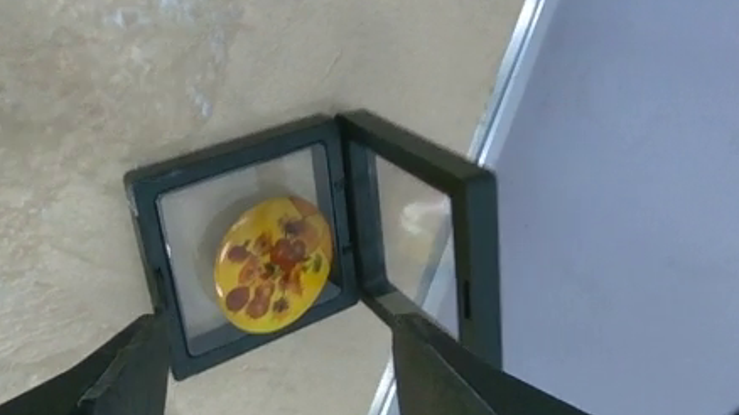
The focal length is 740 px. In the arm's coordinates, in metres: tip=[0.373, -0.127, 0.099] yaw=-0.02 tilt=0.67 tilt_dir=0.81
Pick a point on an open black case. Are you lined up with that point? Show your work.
Open black case: pixel (231, 150)
Where the gripper would land, going straight down: (151, 203)
Gap right in the image: about 0.026 m
Gap up in the image: about 0.013 m
Image right, in the arm's axes = (cos(yaw), sin(yaw)) = (cos(-0.02), sin(-0.02)) = (1.000, -0.020)
Image up, in the arm's axes = (-sin(yaw), cos(yaw)) = (0.020, 1.000)
Move = gap right * image right + gap up * image up = 0.026 * (1.000, -0.020) + 0.013 * (0.020, 1.000) = (0.026, 0.012) m
Target = tip + move = (0.373, -0.127) + (0.026, 0.012) = (0.399, -0.115) m
Distance to move = sqrt(0.026^2 + 0.012^2) = 0.029 m
Lined up (within 0.02 m)? 0.029 >= 0.02, so no
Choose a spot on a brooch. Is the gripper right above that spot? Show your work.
Brooch: pixel (275, 262)
Where the gripper would land, going straight down: (151, 203)
Gap right in the image: about 0.035 m
Gap up in the image: about -0.023 m
Image right, in the arm's axes = (cos(yaw), sin(yaw)) = (cos(-0.02), sin(-0.02)) = (1.000, -0.020)
Image up, in the arm's axes = (-sin(yaw), cos(yaw)) = (0.020, 1.000)
Move = gap right * image right + gap up * image up = 0.035 * (1.000, -0.020) + (-0.023) * (0.020, 1.000) = (0.035, -0.024) m
Target = tip + move = (0.373, -0.127) + (0.035, -0.024) = (0.408, -0.151) m
Distance to move = sqrt(0.035^2 + (-0.024)^2) = 0.042 m
Lined up (within 0.02 m)? 0.042 >= 0.02, so no
